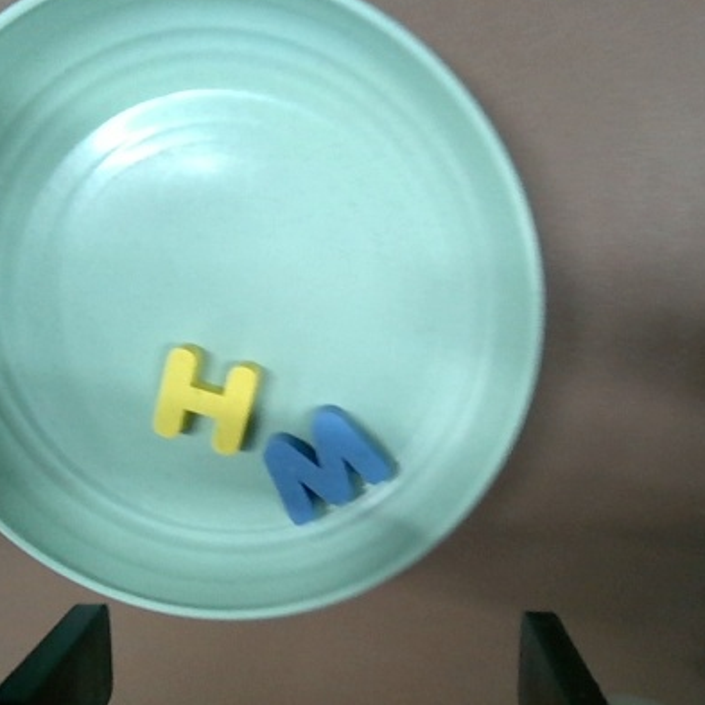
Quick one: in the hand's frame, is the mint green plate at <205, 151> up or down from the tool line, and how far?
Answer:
Up by 12.9 centimeters.
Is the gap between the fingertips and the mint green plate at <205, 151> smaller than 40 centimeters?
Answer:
Yes.
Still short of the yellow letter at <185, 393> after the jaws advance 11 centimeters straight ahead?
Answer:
No.
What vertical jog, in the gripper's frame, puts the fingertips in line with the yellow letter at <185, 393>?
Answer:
Up by 5.3 centimeters.
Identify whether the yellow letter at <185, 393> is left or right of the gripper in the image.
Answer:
left
